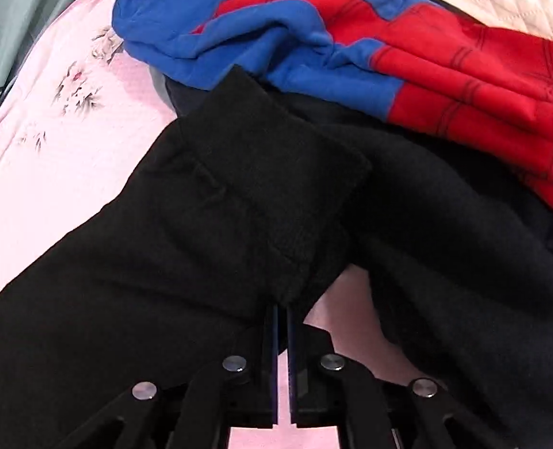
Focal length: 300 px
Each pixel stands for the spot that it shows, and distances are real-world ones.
Between the point at (63, 301) and the point at (306, 164), the distance is 16 centimetres.
Of the pair the point at (341, 85) and the point at (128, 91), the one farther out is the point at (128, 91).
The distance from the camera to the point at (62, 176) is 26 centimetres.
The distance from the camera to the point at (121, 208) comes out to 15 centimetres.
The distance between the lens and the point at (306, 164) is 12 centimetres.
